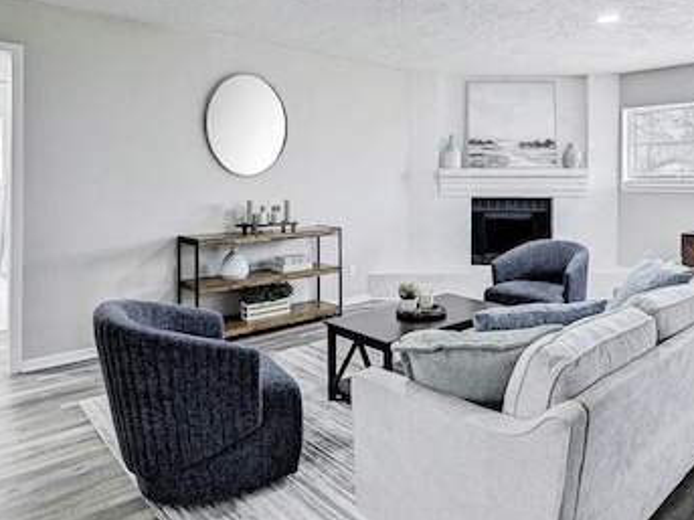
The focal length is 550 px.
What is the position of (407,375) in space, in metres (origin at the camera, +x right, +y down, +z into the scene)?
(0.21, 0.37, 1.84)

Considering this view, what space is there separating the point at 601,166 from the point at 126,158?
4512mm

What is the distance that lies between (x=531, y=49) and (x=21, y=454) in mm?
4400

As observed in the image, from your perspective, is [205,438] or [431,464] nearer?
[431,464]

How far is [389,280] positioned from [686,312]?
388cm

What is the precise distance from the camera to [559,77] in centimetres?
556

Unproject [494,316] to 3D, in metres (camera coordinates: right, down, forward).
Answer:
(0.55, 0.20, 1.97)

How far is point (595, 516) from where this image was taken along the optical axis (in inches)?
58.8

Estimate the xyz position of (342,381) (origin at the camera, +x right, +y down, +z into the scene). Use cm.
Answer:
(1, 72, 351)

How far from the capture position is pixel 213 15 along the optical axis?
3.90 metres

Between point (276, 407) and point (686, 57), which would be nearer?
point (276, 407)

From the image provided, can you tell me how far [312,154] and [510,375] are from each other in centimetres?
388

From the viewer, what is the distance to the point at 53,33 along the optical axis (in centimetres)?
385

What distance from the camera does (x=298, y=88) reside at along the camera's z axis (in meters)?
4.97

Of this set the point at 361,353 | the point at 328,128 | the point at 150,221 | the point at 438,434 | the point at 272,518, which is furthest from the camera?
the point at 328,128

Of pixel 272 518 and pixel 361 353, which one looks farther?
pixel 361 353

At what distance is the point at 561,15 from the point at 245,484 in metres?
3.38

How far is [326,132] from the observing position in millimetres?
5204

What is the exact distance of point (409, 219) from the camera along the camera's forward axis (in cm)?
597

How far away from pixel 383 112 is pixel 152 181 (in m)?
2.37

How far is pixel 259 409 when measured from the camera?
2.34 meters

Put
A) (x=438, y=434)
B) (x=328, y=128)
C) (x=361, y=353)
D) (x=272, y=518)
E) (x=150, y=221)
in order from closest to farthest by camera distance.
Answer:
(x=438, y=434), (x=272, y=518), (x=361, y=353), (x=150, y=221), (x=328, y=128)

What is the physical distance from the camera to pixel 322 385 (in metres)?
3.52
